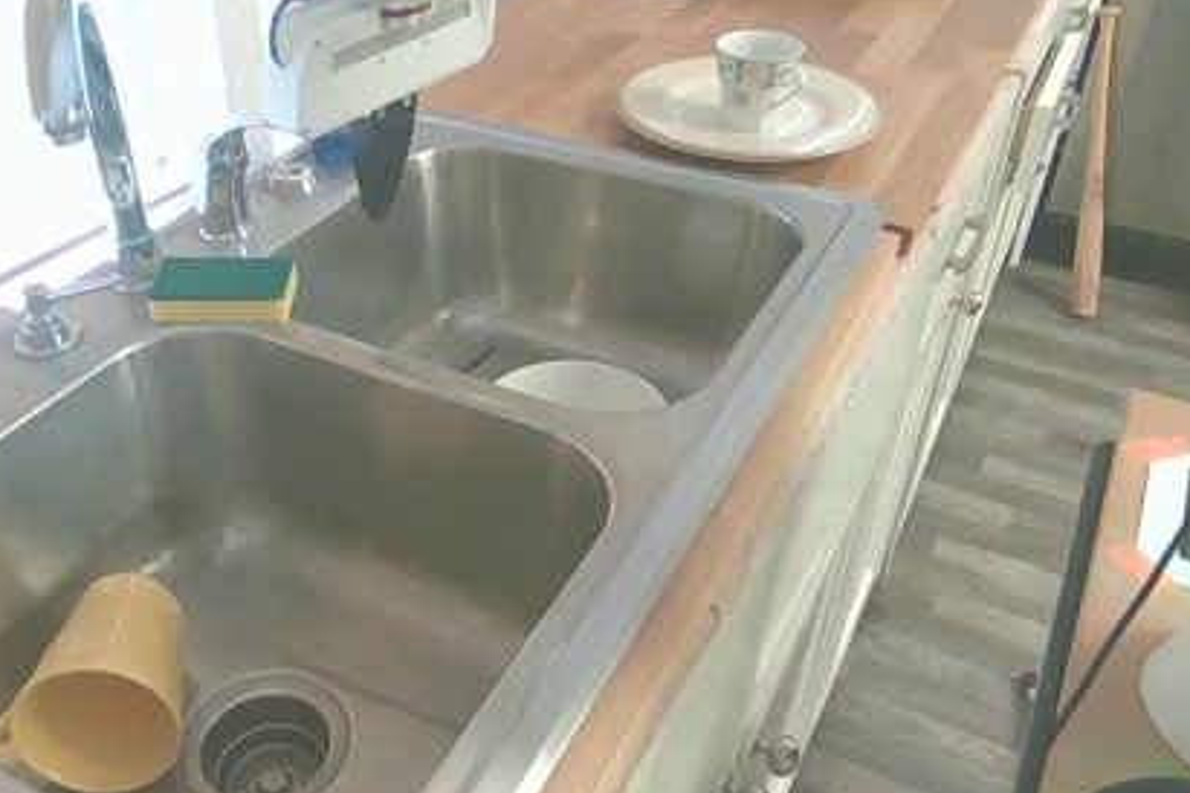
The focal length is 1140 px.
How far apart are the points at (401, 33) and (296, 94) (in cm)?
9.9
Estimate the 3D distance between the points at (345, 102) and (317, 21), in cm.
6.3
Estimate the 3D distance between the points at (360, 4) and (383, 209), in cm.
16.5
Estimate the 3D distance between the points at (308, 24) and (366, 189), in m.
0.17
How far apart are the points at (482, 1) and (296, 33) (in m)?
0.17
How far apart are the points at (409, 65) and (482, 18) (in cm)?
7.8
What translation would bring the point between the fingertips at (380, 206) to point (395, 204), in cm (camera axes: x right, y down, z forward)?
1.1, -0.1, -0.6
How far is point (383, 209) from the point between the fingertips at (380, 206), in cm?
1.5
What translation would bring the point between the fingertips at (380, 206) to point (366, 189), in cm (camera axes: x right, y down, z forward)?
-1.0, -1.1, -1.7
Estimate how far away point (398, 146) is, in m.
0.82
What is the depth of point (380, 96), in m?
0.77
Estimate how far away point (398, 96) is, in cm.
79.7
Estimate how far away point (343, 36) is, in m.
0.72
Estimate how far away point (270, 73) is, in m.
0.72
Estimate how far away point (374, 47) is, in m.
0.75
